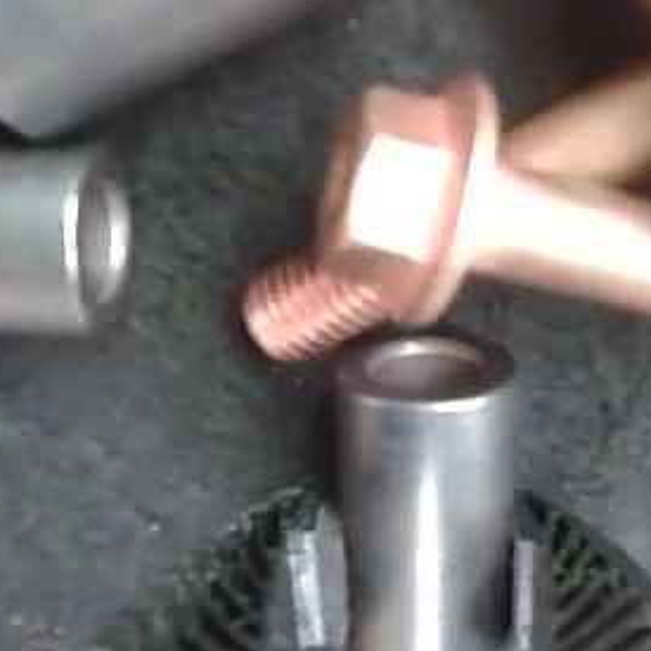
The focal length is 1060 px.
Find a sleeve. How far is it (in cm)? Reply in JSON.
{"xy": [427, 467], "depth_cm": 10.6}
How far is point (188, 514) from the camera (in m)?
0.121
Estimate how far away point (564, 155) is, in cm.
9.9
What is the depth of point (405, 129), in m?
0.090
